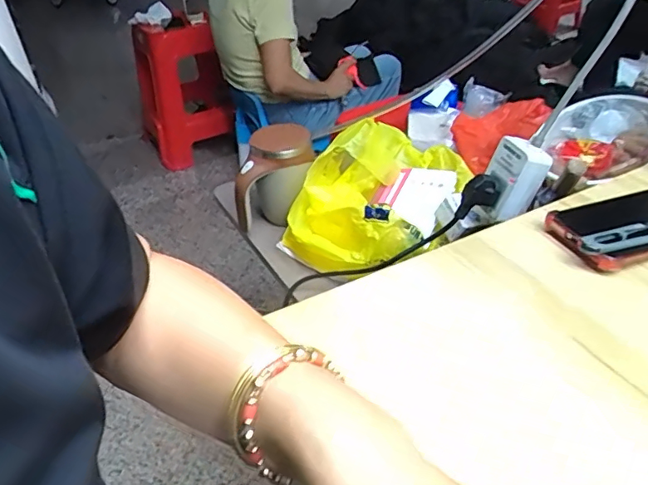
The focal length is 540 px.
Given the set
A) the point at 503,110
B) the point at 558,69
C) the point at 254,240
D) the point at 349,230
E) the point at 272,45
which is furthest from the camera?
the point at 558,69

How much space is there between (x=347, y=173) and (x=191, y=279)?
468 mm

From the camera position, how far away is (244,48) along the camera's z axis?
1.481m

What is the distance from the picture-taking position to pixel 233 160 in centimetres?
209.5

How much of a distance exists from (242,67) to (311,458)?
1.442 metres

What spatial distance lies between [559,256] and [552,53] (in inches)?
95.06

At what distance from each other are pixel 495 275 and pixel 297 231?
329mm

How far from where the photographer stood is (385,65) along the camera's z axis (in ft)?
5.537

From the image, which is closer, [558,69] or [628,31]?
[628,31]

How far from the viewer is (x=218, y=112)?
6.882 feet

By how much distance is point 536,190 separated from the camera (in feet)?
1.924

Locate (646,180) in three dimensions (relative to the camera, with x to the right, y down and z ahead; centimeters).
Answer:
(31.0, -5.9, 51.8)

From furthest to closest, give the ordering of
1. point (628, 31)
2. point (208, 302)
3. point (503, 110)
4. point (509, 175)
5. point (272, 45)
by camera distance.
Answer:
point (628, 31), point (272, 45), point (503, 110), point (509, 175), point (208, 302)

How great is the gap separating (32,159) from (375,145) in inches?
22.95

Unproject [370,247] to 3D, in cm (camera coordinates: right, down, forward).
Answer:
(5.6, 0.5, 64.2)

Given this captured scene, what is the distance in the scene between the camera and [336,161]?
804 millimetres

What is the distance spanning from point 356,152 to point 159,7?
1.550m

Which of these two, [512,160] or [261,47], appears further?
[261,47]

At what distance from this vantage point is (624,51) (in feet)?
7.049

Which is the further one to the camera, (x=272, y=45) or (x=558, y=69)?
(x=558, y=69)

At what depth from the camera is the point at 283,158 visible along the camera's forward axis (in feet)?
2.392

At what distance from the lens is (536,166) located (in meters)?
0.562

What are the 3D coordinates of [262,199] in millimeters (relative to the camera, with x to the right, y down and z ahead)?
(-93, -64, 806)
